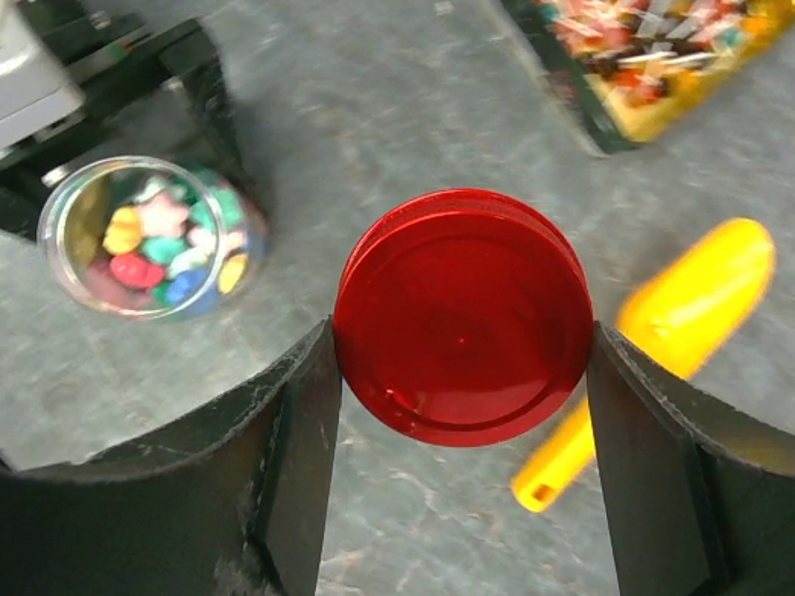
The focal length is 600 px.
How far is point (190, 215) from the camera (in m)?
0.286
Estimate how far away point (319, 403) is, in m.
0.120
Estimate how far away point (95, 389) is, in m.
0.332
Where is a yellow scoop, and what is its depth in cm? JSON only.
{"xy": [693, 306], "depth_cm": 36.6}
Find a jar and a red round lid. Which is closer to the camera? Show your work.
Jar: pixel (149, 237), depth ≈ 28.2 cm
Red round lid: pixel (464, 317), depth ≈ 14.2 cm
Comparison: 14.2 < 28.2
Answer: red round lid
